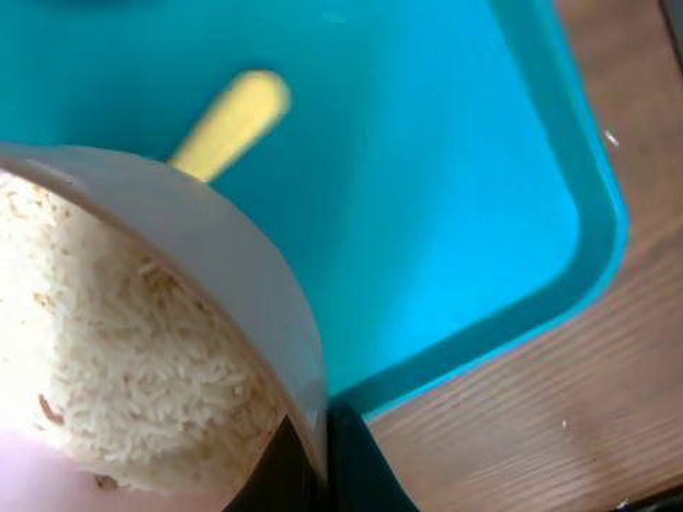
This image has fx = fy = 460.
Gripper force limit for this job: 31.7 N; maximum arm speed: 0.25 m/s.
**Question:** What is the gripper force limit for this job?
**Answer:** The gripper force limit is 31.7 N.

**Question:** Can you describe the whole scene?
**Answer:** A pale bowl holding what looks like white rice fills the lower left, with dark gripper tips at its rim. Behind it is a bright blue tray with a rounded corner, and a blurry yellow object with a rounded end shows past the bowl's edge. The tray rests on a brown wood-grain surface with a few small pale specks on it.

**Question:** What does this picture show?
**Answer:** A pale bowl of what looks like white rice is held close to the camera above a bright blue tray on a wooden surface.

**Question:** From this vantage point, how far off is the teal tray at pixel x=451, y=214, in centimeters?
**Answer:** 22.5 centimeters

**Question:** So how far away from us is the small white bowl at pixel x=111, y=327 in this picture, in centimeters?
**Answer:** 9.8 centimeters

